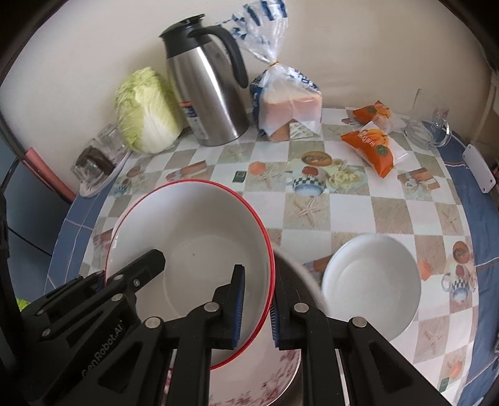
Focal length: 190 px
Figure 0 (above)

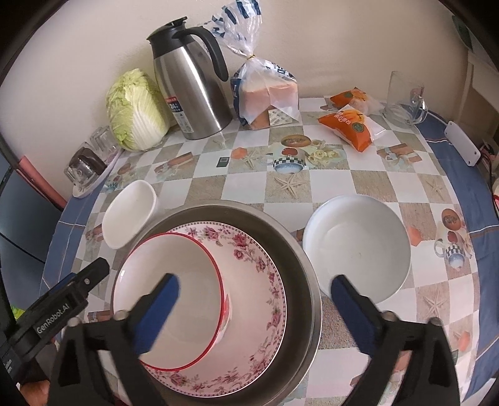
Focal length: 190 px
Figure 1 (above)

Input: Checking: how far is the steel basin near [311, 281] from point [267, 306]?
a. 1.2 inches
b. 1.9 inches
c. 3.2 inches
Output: b.
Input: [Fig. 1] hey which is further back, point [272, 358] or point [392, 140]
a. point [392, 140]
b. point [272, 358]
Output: a.
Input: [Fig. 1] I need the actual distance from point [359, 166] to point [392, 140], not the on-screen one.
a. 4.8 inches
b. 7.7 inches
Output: a.
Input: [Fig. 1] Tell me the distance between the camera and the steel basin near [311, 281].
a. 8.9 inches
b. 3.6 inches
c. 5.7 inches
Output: c.
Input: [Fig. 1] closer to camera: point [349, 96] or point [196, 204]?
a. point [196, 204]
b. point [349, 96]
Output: a.
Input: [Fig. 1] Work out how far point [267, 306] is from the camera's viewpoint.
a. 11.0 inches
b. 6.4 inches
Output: b.
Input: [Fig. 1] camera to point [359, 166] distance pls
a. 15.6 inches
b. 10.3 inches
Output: b.
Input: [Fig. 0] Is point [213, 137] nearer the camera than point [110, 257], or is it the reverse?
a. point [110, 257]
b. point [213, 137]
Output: a.
